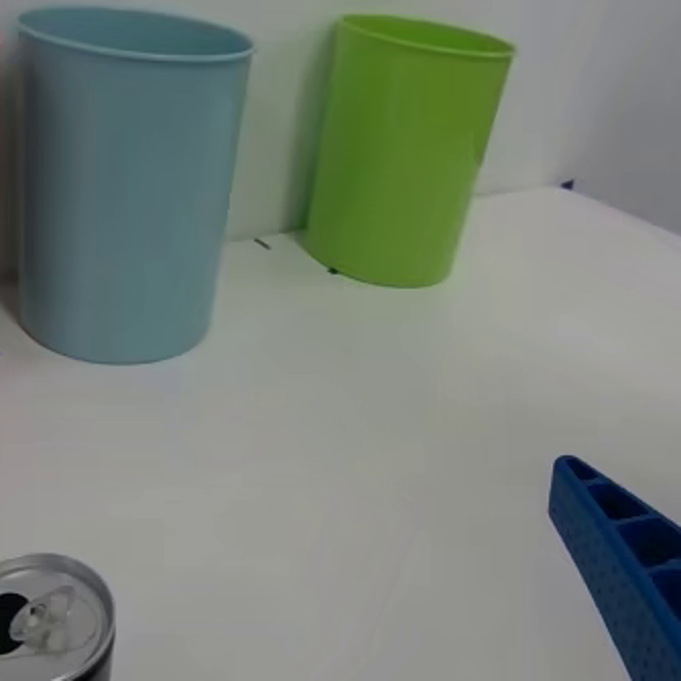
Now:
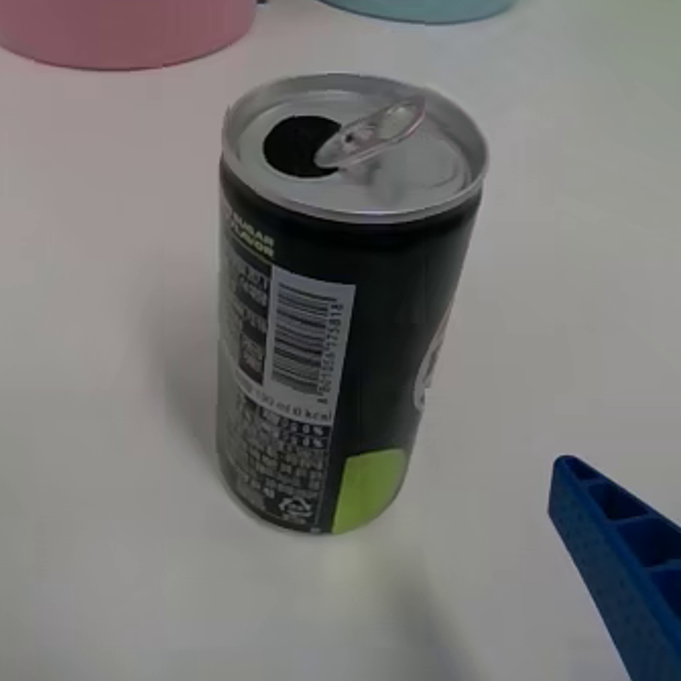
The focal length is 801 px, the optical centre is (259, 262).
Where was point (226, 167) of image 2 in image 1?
out of view
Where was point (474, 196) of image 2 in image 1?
[107, 646]
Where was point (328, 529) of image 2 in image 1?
out of view
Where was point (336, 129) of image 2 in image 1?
[24, 603]
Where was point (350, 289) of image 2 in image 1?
out of view
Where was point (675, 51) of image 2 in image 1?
[316, 374]
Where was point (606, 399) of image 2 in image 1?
out of view
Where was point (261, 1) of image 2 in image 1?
out of view
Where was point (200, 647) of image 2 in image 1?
out of view
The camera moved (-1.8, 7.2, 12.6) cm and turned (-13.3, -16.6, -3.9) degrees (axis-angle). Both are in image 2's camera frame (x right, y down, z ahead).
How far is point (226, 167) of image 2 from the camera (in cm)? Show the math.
In image 1: out of view, so can't triangulate
Estimated depth ~ 15.2 cm
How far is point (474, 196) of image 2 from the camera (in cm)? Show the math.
In image 1: (107, 646)
Lens distortion: small
Without the rotation = (107, 646) rotated by (13.3, 16.6, 3.9) degrees = (327, 430)
Disparity in y = 430 - 196 = 234 px
Pixels from centre = 430 - 262 = 168 px
Depth = (focal length * move down - pixels from centre * move ahead) / disparity = (801 * 7.2 - 168 * 12.6) / 234 = (5767.2 - 2116.8) / 234 = 3650.4 / 234 = 15.6 cm
